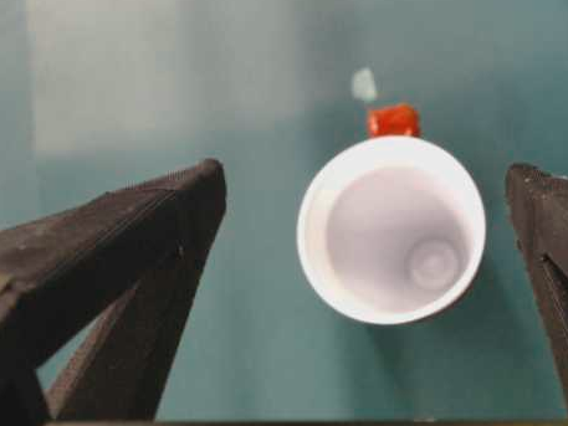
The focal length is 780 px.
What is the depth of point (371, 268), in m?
0.361
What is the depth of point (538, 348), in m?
0.391
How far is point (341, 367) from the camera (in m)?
0.396
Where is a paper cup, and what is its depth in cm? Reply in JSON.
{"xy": [393, 229], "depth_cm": 37.6}
